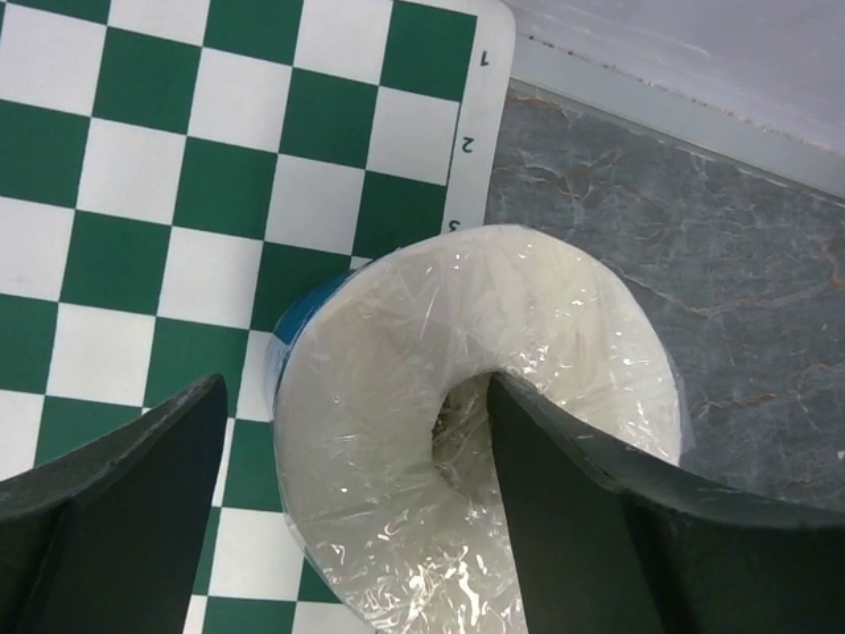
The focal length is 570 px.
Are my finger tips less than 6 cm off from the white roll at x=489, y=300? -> yes
